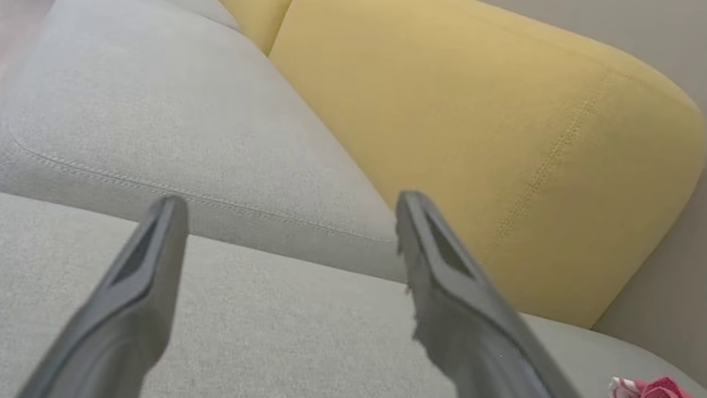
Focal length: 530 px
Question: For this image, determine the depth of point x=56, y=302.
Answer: 11.1 in.

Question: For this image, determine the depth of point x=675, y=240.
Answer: 33.1 in.

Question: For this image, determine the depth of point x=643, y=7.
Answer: 38.1 in.

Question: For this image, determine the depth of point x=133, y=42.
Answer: 33.7 in.

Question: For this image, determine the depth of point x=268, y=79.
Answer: 42.8 in.

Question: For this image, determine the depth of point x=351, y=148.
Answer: 40.4 in.

